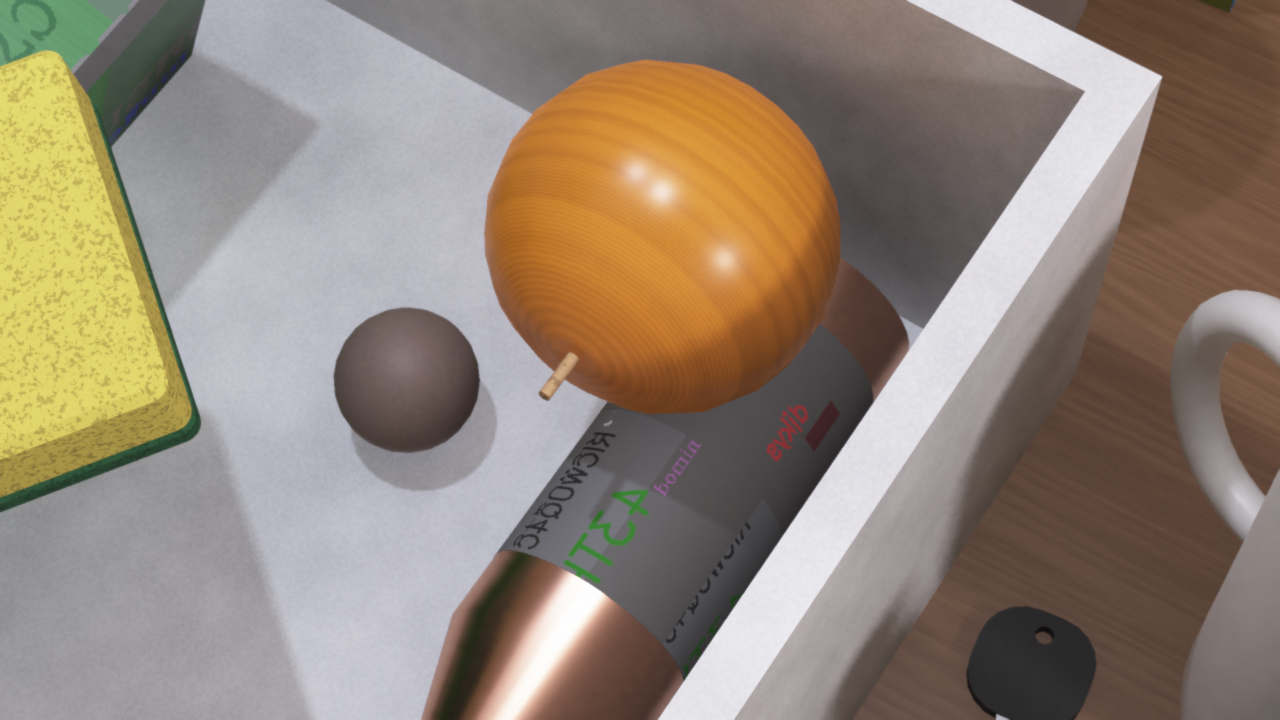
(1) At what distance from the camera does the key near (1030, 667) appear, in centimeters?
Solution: 51.6 centimetres
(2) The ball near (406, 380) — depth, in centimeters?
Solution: 51.8 centimetres
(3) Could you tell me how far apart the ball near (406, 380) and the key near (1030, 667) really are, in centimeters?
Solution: 14.5 centimetres
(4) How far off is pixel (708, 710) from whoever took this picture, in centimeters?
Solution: 39.2 centimetres
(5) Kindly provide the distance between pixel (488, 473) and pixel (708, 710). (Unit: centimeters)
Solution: 15.8 centimetres
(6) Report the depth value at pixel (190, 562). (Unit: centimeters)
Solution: 53.3 centimetres
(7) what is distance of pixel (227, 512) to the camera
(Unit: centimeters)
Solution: 53.8 centimetres
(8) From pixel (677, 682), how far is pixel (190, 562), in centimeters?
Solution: 11.6 centimetres
